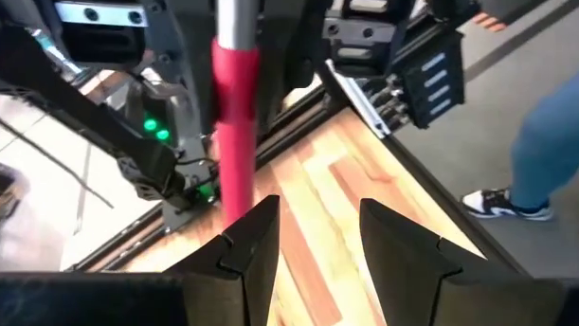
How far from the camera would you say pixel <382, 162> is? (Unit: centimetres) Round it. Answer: around 50 centimetres
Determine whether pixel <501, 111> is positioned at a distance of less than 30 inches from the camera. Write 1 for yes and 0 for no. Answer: 0
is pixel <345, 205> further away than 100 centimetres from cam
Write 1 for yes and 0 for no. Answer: 0
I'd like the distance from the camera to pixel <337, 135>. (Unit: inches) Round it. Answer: around 23 inches
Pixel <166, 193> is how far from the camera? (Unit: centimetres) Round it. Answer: around 55 centimetres
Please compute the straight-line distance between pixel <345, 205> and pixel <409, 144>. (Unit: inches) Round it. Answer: around 43 inches
